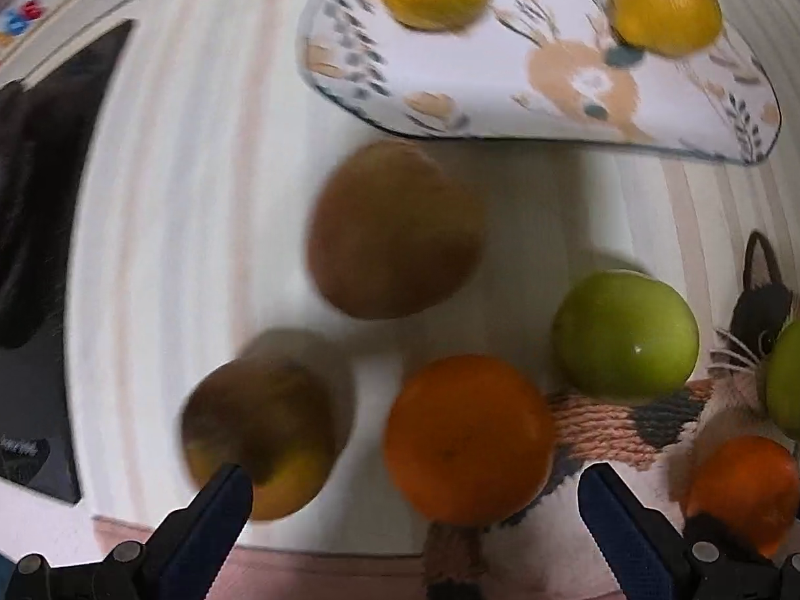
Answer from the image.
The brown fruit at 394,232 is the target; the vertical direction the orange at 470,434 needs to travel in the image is up.
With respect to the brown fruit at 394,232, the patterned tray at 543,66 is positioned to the right in the frame.
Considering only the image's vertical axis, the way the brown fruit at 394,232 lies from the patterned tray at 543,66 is down.
